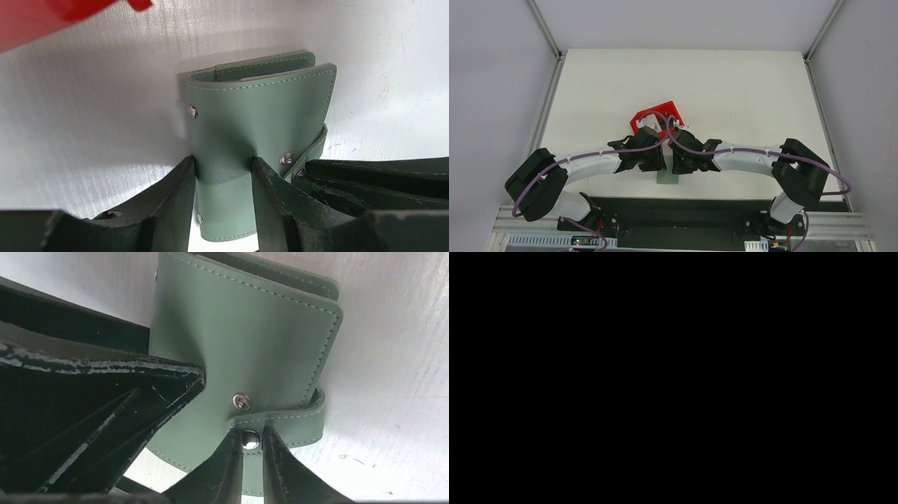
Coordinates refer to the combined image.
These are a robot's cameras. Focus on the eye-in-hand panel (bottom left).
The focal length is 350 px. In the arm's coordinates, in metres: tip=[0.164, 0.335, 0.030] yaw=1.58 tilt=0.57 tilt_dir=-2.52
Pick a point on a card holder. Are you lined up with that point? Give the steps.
Card holder: pixel (237, 335)
Where the gripper would land: (256, 428)
Error right in the image: about -0.008 m
Error up in the image: about 0.040 m
Image right, in the arm's axes = (cos(yaw), sin(yaw)) = (cos(1.58), sin(1.58)) = (-0.009, 1.000)
Image up, in the arm's axes = (-sin(yaw), cos(yaw)) = (-1.000, -0.009)
Move = error right * image right + error up * image up = -0.008 * (-0.009, 1.000) + 0.040 * (-1.000, -0.009) = (-0.040, -0.008) m
Target = tip + move = (0.164, 0.335) + (-0.040, -0.008) = (0.124, 0.327) m
Distance to move = sqrt((-0.040)^2 + (-0.008)^2) = 0.041 m
Lined up (within 0.02 m)? 0.041 >= 0.02, so no
